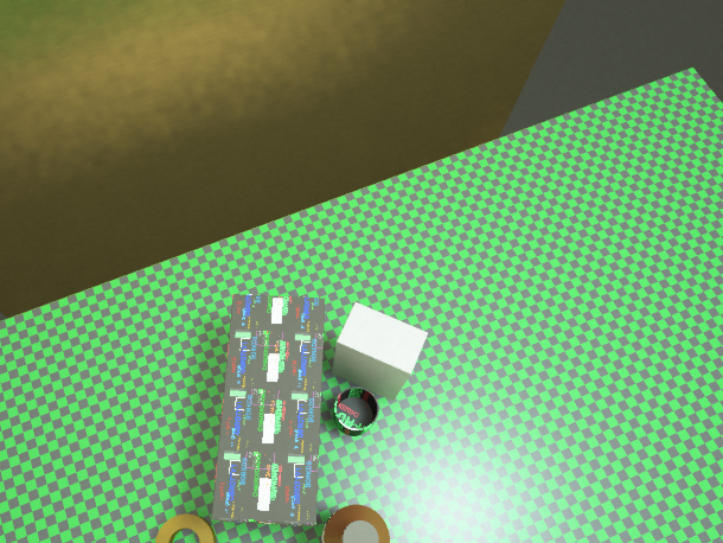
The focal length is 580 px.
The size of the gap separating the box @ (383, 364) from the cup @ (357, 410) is 0.4 in.
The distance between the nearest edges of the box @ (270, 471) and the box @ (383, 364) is 0.5 in.
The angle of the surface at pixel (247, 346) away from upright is 90°.
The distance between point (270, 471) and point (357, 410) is 6.5 in.
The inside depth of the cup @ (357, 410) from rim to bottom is 1.6 in.
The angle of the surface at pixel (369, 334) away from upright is 90°.
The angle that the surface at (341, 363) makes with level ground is 90°.
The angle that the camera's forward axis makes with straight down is 25°.
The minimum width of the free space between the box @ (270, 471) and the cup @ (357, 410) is 0.6 in.
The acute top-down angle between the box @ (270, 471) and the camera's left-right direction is 89°.
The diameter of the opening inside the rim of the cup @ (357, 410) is 1.7 in.
